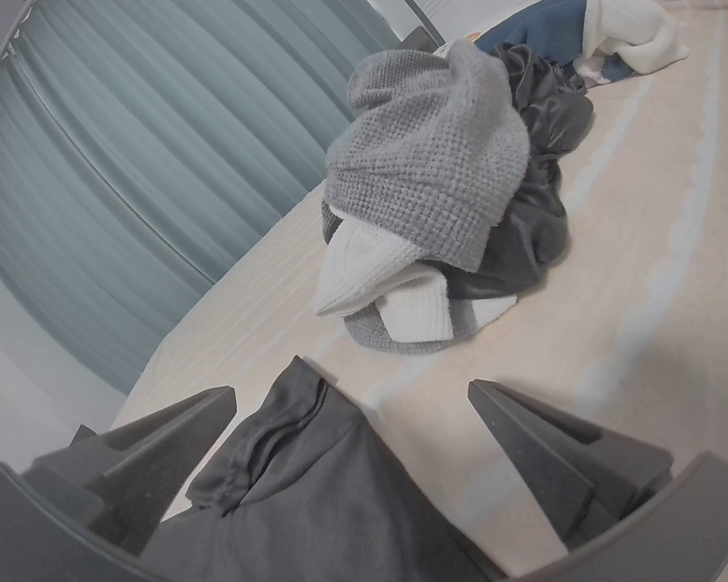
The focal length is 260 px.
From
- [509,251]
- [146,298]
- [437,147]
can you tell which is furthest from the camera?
[146,298]

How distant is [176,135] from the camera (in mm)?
968

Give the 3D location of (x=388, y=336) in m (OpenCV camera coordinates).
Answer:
(0.015, 0.028, 0.154)

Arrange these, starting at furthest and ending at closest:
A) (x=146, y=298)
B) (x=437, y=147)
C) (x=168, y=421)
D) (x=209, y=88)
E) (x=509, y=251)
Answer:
(x=146, y=298)
(x=209, y=88)
(x=509, y=251)
(x=437, y=147)
(x=168, y=421)

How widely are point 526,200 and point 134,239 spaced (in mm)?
1815

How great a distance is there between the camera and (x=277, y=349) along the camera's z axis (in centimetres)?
26.6

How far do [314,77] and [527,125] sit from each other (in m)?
1.336

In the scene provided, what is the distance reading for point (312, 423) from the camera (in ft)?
0.492

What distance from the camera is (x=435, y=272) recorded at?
0.124 metres

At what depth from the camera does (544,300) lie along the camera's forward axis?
4.66 inches

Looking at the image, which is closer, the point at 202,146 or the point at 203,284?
the point at 202,146

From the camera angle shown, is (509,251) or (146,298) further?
(146,298)

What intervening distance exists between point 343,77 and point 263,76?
1.370 ft

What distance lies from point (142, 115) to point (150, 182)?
14.71 inches

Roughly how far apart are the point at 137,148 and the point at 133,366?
5.638ft

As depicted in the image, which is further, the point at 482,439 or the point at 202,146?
the point at 202,146

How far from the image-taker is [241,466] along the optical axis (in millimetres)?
145

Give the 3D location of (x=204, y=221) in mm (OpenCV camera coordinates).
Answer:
(-895, -373, 1239)

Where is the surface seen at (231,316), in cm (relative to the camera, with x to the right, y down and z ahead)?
(-27.1, 5.7, 48.6)

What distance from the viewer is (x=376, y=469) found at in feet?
0.359

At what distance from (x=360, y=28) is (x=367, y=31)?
42 millimetres

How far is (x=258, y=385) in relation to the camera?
0.790ft

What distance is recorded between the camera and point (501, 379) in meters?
0.111
